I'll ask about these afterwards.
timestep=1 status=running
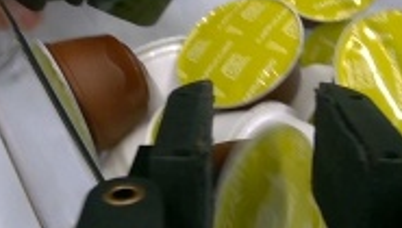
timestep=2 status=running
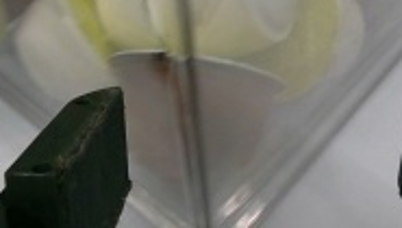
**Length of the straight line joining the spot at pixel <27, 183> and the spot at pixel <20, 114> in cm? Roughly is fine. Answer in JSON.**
{"estimate_cm": 15}

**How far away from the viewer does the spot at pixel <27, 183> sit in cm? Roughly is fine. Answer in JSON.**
{"estimate_cm": 7}

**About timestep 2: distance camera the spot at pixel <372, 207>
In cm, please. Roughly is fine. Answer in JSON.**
{"estimate_cm": 16}

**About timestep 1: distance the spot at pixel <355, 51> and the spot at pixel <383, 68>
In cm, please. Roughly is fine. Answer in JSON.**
{"estimate_cm": 1}

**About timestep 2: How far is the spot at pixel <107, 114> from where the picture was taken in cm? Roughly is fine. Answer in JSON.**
{"estimate_cm": 9}

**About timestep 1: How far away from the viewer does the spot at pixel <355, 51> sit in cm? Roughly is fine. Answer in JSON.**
{"estimate_cm": 16}

